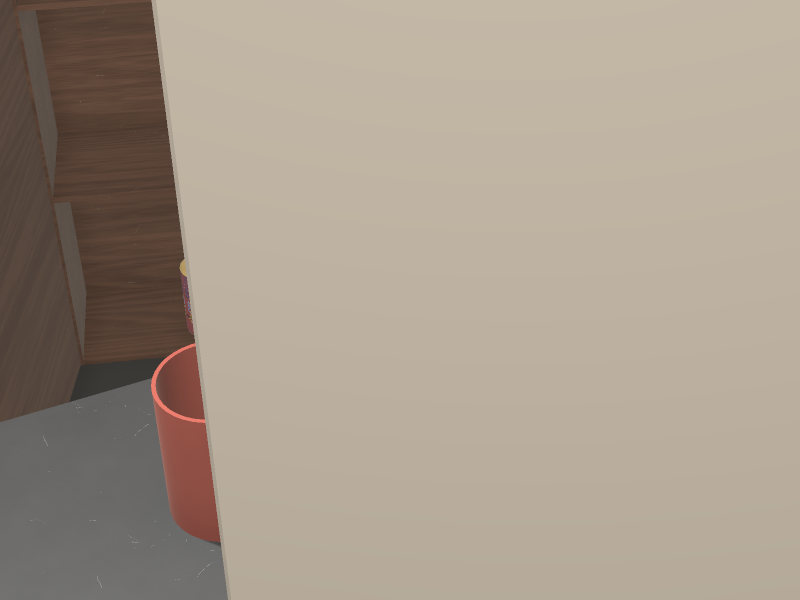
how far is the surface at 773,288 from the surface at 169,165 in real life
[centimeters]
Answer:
178
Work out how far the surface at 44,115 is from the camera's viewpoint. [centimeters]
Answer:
217
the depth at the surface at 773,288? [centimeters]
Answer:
53
